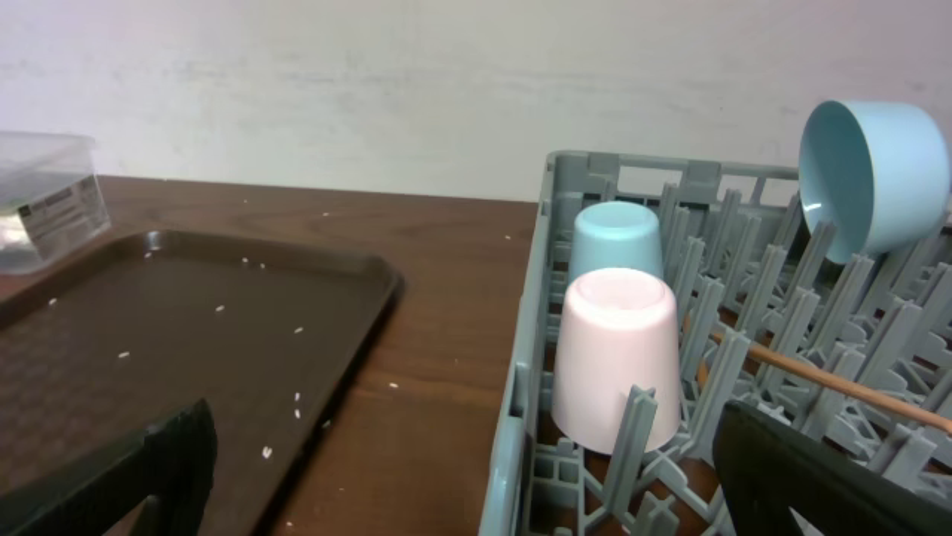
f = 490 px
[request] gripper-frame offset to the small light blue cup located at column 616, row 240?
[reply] right 90 millimeters, down 41 millimeters, forward 214 millimeters
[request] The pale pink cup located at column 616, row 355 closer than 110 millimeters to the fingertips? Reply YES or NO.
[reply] NO
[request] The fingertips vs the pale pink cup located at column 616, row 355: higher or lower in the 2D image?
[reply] lower
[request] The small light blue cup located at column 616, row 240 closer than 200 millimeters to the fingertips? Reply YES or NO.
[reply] NO
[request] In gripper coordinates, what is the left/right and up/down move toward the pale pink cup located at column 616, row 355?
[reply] right 70 millimeters, down 67 millimeters
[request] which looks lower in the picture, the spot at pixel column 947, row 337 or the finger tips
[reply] the finger tips
